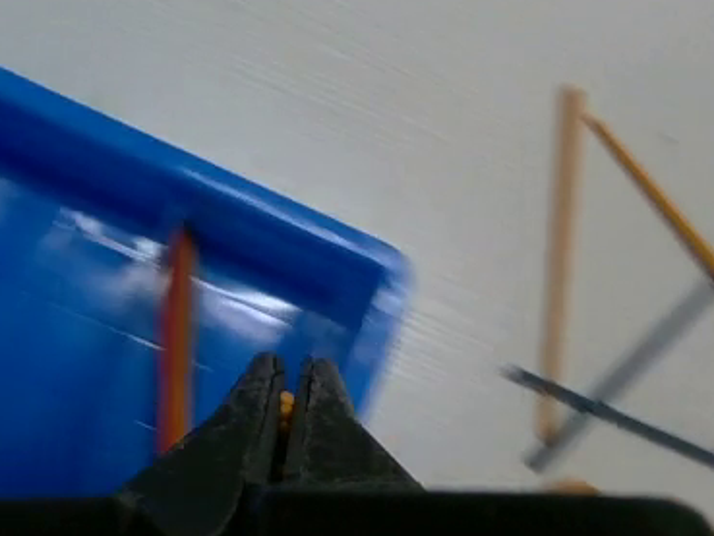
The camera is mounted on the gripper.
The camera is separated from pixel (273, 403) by 0.113 m.
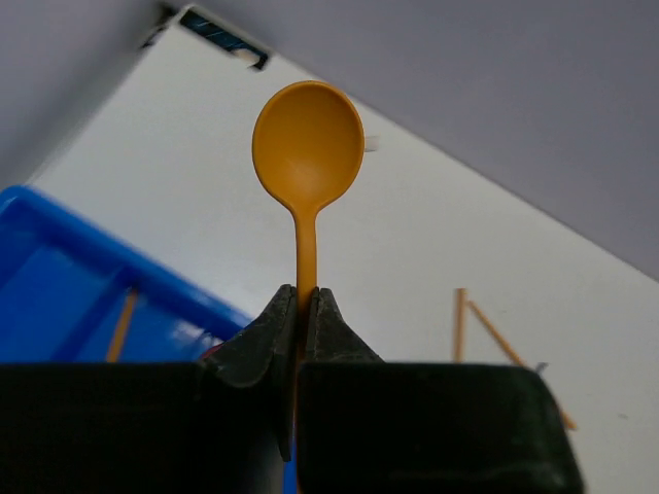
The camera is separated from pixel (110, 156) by 0.402 m.
